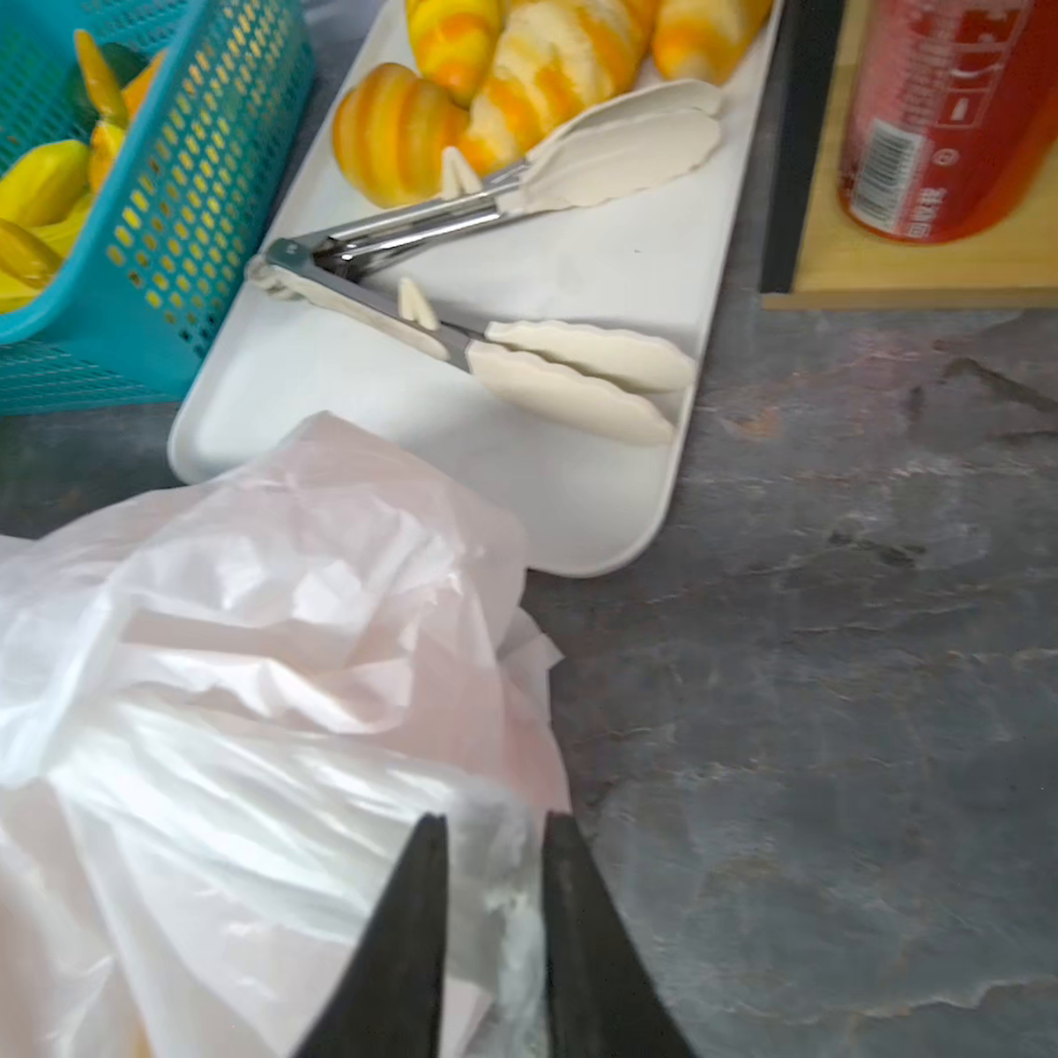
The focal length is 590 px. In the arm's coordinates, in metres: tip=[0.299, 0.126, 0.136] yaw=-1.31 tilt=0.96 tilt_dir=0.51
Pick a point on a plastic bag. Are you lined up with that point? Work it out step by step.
Plastic bag: pixel (250, 666)
Spot straight below the gripper: (485, 847)
Error right in the picture ≈ -0.043 m
Error up in the picture ≈ 0.028 m
Picture right, in the arm's axes = (cos(yaw), sin(yaw)) = (cos(-1.31), sin(-1.31)) = (0.258, -0.966)
Picture up, in the arm's axes = (-sin(yaw), cos(yaw)) = (0.966, 0.258)
Move = error right · picture right + error up · picture up = -0.043 · (0.258, -0.966) + 0.028 · (0.966, 0.258) = (0.016, 0.049) m
New position = tip + move = (0.299, 0.126) + (0.016, 0.049) = (0.315, 0.175) m
Length of the move = √(0.016² + 0.049²) = 0.052 m
Lined up (within 0.02 m)? 0.052 ≥ 0.02, so no
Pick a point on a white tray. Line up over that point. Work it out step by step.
White tray: pixel (621, 262)
Spot straight below the gripper: (485, 847)
Error right in the picture ≈ 0.027 m
Error up in the picture ≈ 0.227 m
Picture right, in the arm's axes = (cos(yaw), sin(yaw)) = (cos(-1.31), sin(-1.31)) = (0.258, -0.966)
Picture up, in the arm's axes = (-sin(yaw), cos(yaw)) = (0.966, 0.258)
Move = error right · picture right + error up · picture up = 0.027 · (0.258, -0.966) + 0.227 · (0.966, 0.258) = (0.226, 0.032) m
New position = tip + move = (0.299, 0.126) + (0.226, 0.032) = (0.525, 0.158) m
Length of the move = √(0.226² + 0.032²) = 0.228 m
Already lined up (within 0.02 m)? 0.228 ≥ 0.02, so no
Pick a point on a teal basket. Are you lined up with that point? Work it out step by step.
Teal basket: pixel (109, 339)
Spot straight below the gripper: (485, 847)
Error right in the picture ≈ -0.210 m
Error up in the picture ≈ 0.198 m
Picture right, in the arm's axes = (cos(yaw), sin(yaw)) = (cos(-1.31), sin(-1.31)) = (0.258, -0.966)
Picture up, in the arm's axes = (-sin(yaw), cos(yaw)) = (0.966, 0.258)
Move = error right · picture right + error up · picture up = -0.210 · (0.258, -0.966) + 0.198 · (0.966, 0.258) = (0.137, 0.254) m
New position = tip + move = (0.299, 0.126) + (0.137, 0.254) = (0.436, 0.380) m
Length of the move = √(0.137² + 0.254²) = 0.289 m
Lined up (within 0.02 m)? 0.289 ≥ 0.02, so no
